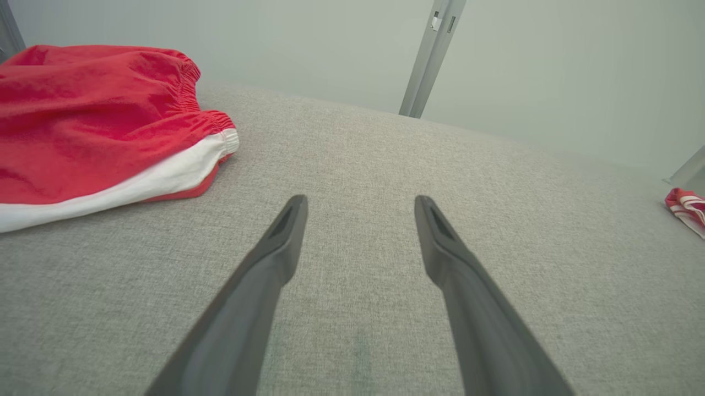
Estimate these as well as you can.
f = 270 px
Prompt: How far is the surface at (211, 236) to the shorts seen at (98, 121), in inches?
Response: About 4.4 inches

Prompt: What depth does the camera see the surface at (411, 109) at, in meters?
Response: About 0.725 meters

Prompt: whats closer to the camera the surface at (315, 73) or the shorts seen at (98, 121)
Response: The shorts seen at (98, 121)

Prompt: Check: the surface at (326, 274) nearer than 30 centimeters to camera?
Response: Yes

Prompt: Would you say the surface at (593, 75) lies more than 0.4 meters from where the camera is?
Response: Yes

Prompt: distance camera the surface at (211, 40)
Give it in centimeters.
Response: About 57.5 centimeters

